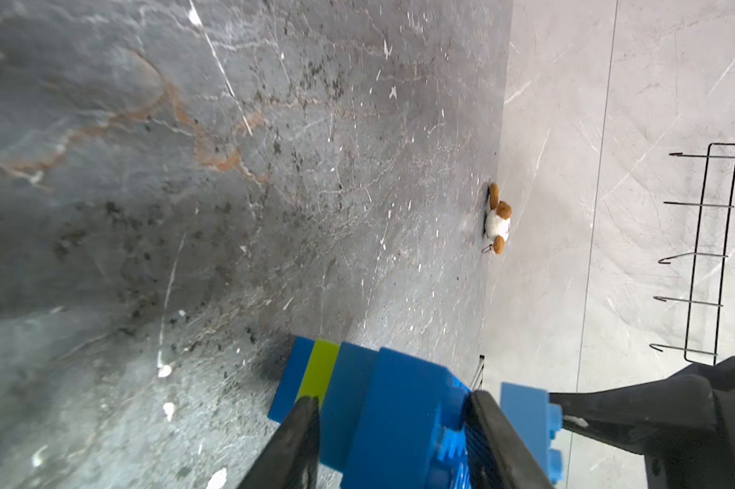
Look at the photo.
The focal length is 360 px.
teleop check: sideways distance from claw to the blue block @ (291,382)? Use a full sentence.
Lining my fingers up with the blue block @ (291,382) takes a sideways move of 4.1 centimeters left.
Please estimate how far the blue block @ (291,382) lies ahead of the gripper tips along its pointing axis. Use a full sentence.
In the gripper's forward direction, the gap from the tips to the blue block @ (291,382) measures 4.2 centimeters.
